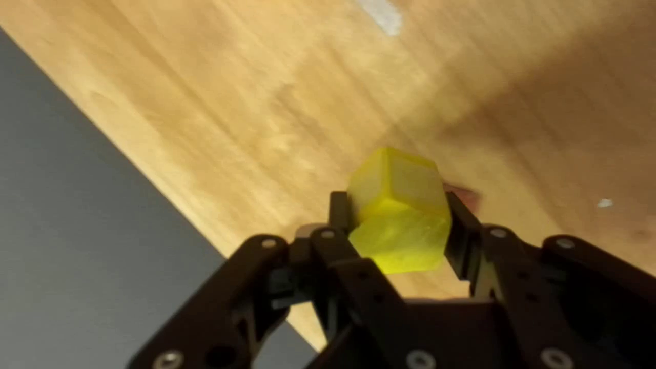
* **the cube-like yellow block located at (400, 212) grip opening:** 37 millimeters
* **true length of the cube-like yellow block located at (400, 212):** 56 millimeters
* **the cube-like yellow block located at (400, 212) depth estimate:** 140 millimeters
